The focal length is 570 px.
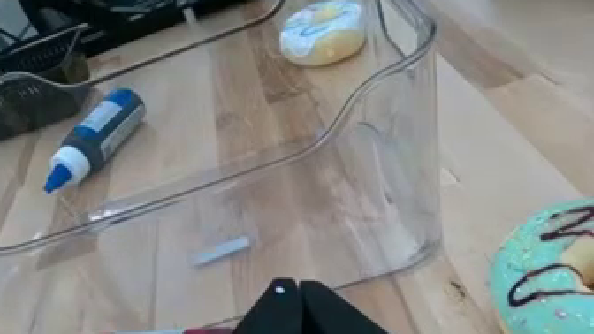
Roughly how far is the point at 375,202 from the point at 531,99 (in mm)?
171

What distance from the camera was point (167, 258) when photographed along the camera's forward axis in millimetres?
230

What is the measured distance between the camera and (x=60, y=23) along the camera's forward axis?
709 mm

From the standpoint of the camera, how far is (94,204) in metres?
0.414

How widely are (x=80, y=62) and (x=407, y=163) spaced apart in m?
0.500

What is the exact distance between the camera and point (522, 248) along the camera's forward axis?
23.1 cm

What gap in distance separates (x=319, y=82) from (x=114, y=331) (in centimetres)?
27.0

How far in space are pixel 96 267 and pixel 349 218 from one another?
0.108m

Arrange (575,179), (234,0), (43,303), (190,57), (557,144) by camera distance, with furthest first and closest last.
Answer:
(234,0), (190,57), (557,144), (575,179), (43,303)

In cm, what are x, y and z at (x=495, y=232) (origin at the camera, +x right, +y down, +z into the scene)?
(9.5, 3.2, 28.2)

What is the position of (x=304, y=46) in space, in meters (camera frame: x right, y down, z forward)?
(0.005, -0.097, 0.476)

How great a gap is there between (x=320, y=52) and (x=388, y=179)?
0.256 meters

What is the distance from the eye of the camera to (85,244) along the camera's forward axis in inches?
8.51

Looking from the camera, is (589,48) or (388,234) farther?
(589,48)

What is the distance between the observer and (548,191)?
295mm

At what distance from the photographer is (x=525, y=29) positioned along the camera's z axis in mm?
438

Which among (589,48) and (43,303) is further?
(589,48)

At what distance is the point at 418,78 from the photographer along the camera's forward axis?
21.7cm

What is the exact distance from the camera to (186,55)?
1.976 ft

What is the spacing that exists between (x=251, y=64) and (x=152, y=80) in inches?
4.43

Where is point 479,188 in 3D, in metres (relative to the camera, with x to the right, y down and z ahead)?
(0.096, 0.012, 0.311)

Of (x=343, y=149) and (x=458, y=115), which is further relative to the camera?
(x=458, y=115)

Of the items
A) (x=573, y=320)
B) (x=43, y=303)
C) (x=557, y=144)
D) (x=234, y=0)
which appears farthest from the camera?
(x=234, y=0)
